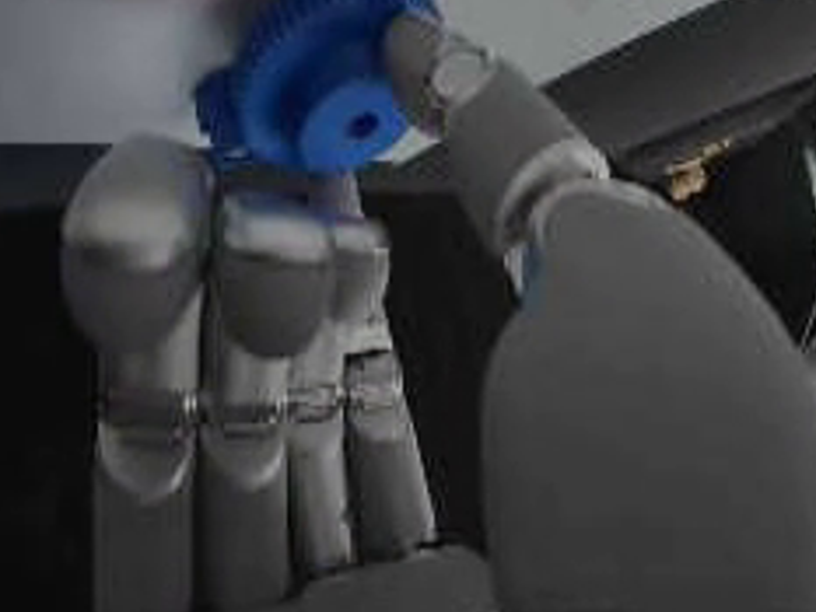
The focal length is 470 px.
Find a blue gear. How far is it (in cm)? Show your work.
Position in the image: (306, 89)
Opposite edges: (262, 13), (391, 142)
Apparent size = √((391 - 262)² + (142 - 13)²) = 182 px
Actual size ≈ 4.7 cm
Depth = focal length × actual size / apparent size = 470 × 4.7 / 182 = 12.1 cm
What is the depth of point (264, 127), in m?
0.126
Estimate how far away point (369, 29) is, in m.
0.113
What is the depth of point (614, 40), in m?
0.211
